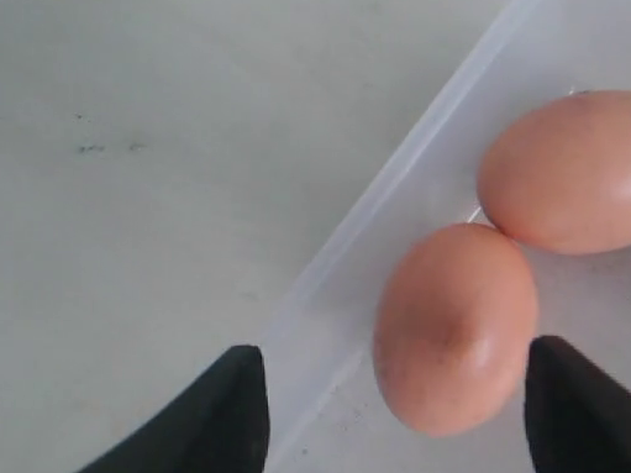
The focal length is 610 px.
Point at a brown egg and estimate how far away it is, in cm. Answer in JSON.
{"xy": [456, 321], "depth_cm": 14.5}
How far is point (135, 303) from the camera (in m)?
0.240
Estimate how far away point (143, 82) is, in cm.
26.3
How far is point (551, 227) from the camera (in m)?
0.151
